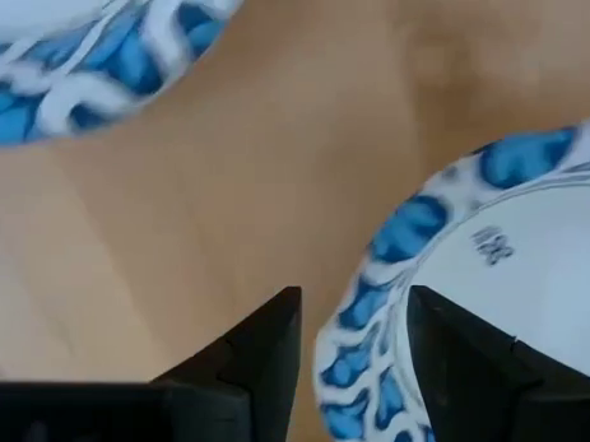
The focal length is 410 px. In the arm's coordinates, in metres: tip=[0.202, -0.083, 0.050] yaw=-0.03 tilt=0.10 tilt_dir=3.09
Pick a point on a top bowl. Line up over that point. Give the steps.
Top bowl: pixel (33, 69)
Where the gripper would land: (359, 272)
Gap right in the image ≈ -0.088 m
Gap up in the image ≈ 0.060 m
Image right, in the arm's axes = (cos(yaw), sin(yaw)) = (cos(-0.03), sin(-0.03)) = (1.000, -0.030)
Image up, in the arm's axes = (-sin(yaw), cos(yaw)) = (0.030, 1.000)
Move = gap right · image right + gap up · image up = -0.088 · (1.000, -0.030) + 0.060 · (0.030, 1.000) = (-0.086, 0.063) m
Goal = tip + move = (0.202, -0.083) + (-0.086, 0.063) = (0.116, -0.020) m
Length of the move = √((-0.086)² + 0.063²) = 0.107 m
Lined up before the move (within 0.02 m)? 0.107 ≥ 0.02, so no
